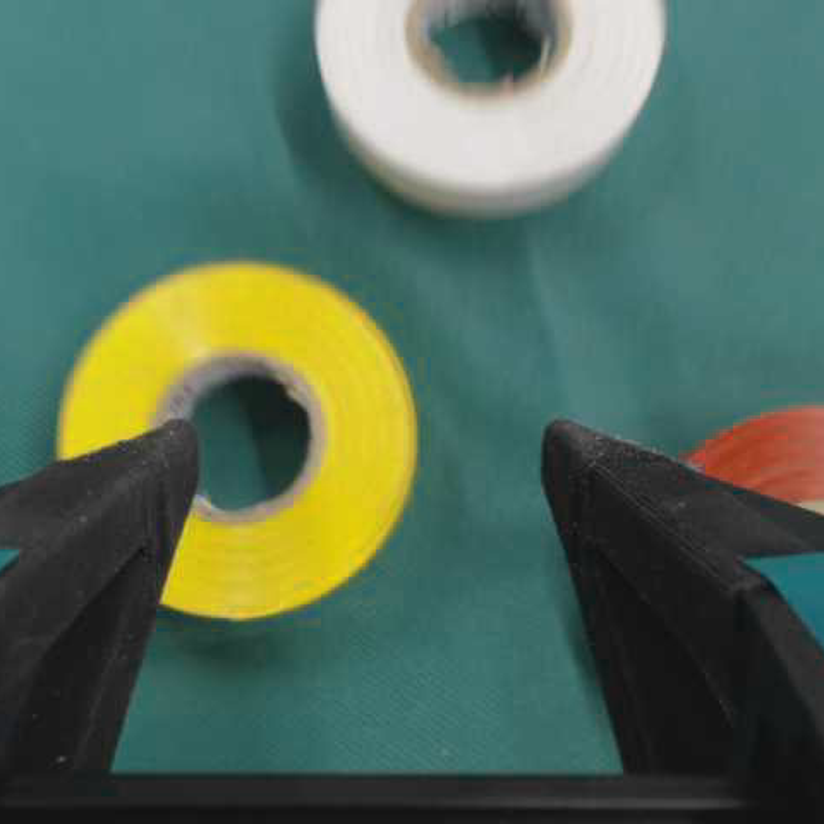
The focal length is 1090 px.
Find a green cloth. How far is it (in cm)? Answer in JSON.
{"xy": [26, 158], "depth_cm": 26.5}
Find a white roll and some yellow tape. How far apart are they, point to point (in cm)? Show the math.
White roll: pixel (503, 150), depth ≈ 23.8 cm
Yellow tape: pixel (258, 562), depth ≈ 22.3 cm
Offset in the image plane ≈ 10.2 cm
Depth offset = 23.8 - 22.3 = 1.5 cm
Straight-line distance = sqrt(offset in the image plane^2 + depth offset^2) = sqrt(10.2^2 + 1.5^2) = 10.3 cm
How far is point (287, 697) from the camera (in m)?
0.238
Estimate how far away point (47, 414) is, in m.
0.252
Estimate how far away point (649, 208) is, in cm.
25.3
